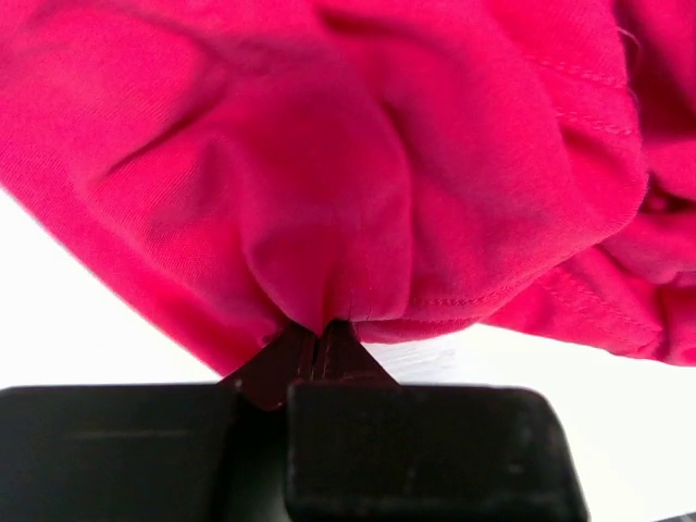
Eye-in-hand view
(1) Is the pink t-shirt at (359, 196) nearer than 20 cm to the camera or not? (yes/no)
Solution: Yes.
